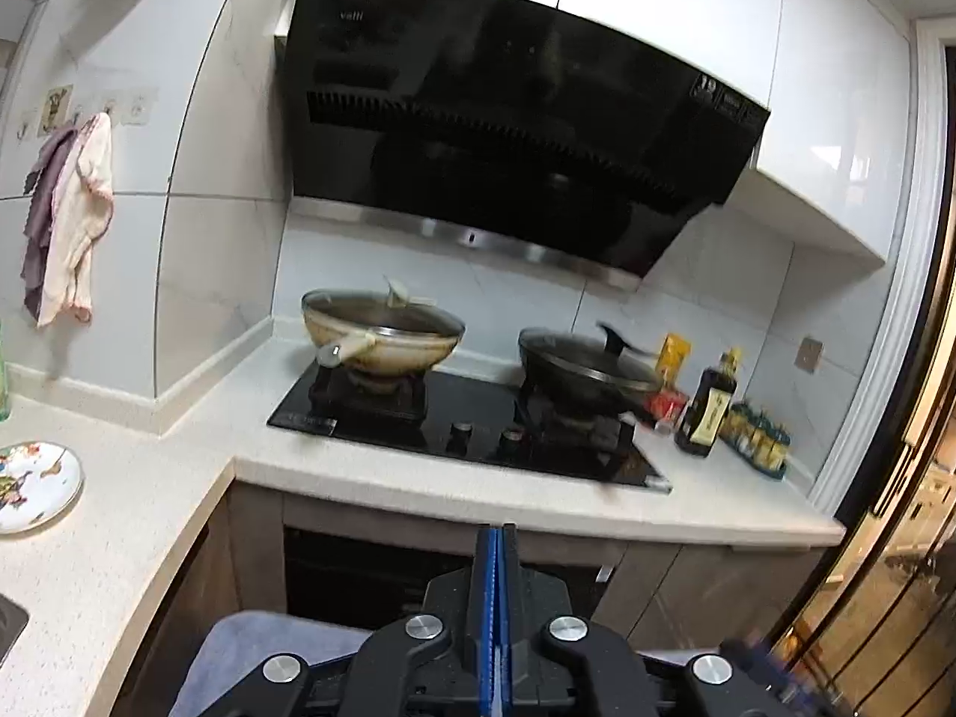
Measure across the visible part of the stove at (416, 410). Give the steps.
Actual span ≈ 70.8 cm
Endpoints: (289, 390), (633, 444)
Apparent span = sqrt((633 - 289)^2 + (444 - 390)^2) = 348 px
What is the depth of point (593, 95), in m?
0.65
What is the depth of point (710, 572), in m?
0.85
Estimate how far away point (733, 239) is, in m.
1.16
